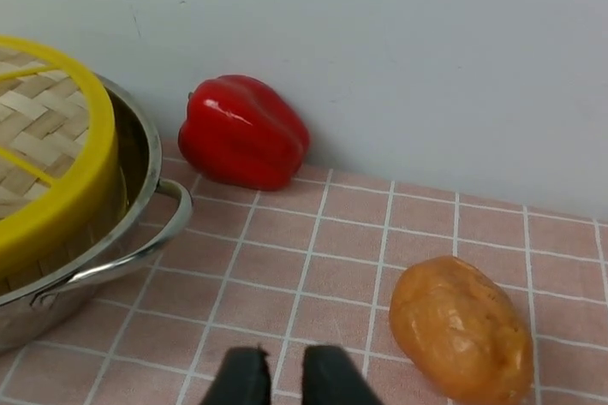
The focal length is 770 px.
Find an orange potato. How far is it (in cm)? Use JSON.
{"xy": [460, 330], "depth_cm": 39.4}
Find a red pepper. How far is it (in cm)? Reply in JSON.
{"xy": [242, 133], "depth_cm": 53.2}
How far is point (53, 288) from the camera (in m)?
0.394
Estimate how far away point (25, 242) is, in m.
0.397
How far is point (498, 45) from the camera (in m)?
0.508
